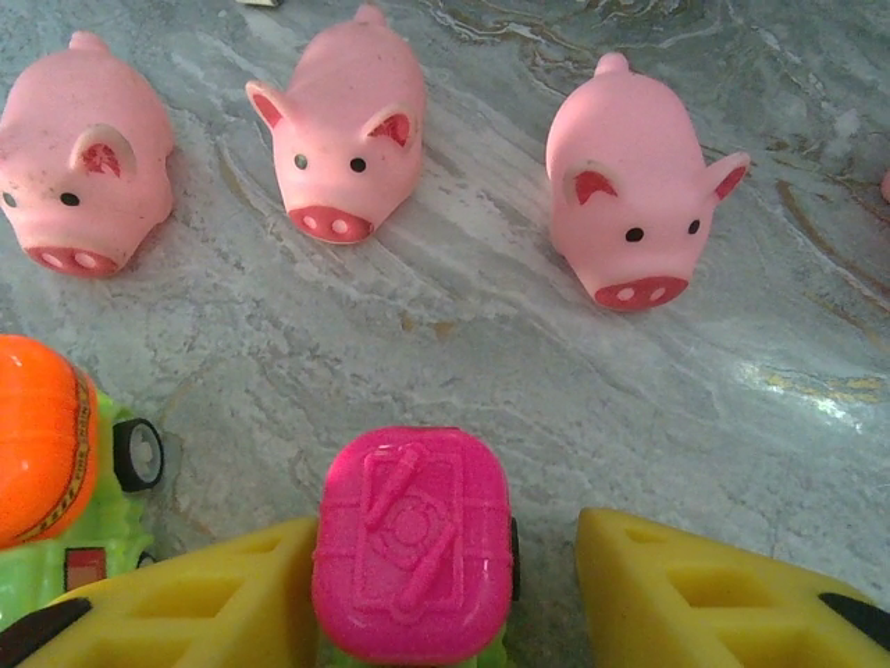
**Under the rule 'ignore the pink-topped toy unless it is the nearer of it and the pigs to the lens', is the pink-topped toy ignored? Answer in JSON.**
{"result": "no"}

**If a sensor reports each object's distance from the lens in meters, which reading would be lower, the pigs or the pink-topped toy? Answer in JSON.**
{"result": "the pink-topped toy"}

**Reading the picture as a north-up map, is the pink-topped toy further south than the pigs? Answer in JSON.**
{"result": "yes"}

